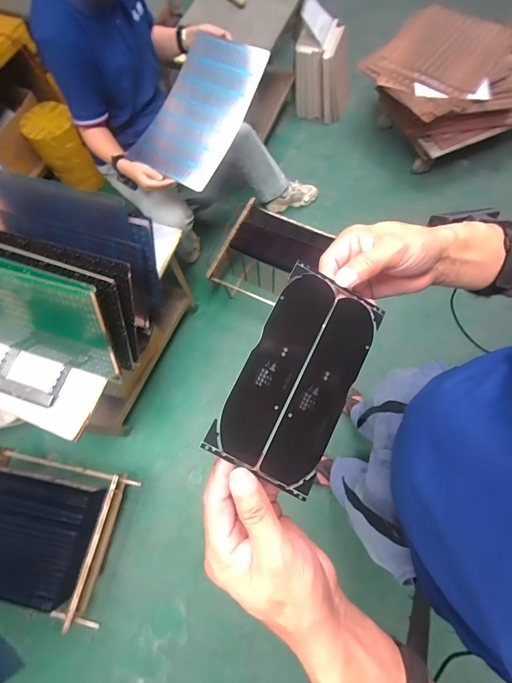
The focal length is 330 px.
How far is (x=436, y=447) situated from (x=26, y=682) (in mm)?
1542

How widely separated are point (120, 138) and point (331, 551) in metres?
1.61

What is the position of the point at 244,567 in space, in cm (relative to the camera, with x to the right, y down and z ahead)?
(-0.8, 14.7, 22.9)

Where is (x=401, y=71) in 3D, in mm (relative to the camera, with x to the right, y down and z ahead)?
(677, -1273, 1488)

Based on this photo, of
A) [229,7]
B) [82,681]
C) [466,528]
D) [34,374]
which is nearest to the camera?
[466,528]

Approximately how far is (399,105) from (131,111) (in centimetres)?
117.2

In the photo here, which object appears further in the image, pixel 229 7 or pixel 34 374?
pixel 229 7

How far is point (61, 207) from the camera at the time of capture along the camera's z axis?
29.81 inches

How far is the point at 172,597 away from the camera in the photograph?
4.231ft

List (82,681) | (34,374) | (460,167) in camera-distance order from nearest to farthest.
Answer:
(34,374), (82,681), (460,167)

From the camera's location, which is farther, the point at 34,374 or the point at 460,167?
the point at 460,167

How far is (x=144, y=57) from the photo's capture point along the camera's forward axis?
96.1 centimetres

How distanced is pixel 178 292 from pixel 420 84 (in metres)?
1.46

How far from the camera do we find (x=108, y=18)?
0.81 metres

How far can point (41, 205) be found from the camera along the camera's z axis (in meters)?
0.75

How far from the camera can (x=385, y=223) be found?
29.7cm

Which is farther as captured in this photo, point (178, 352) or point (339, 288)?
point (178, 352)

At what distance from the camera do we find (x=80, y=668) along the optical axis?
1.14m

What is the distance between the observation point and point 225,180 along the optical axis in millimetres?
1557

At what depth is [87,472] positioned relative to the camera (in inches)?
45.73

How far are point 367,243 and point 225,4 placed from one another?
1722 mm

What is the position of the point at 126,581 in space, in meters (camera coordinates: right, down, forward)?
(-0.469, 0.850, 1.241)

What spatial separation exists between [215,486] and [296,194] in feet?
5.18
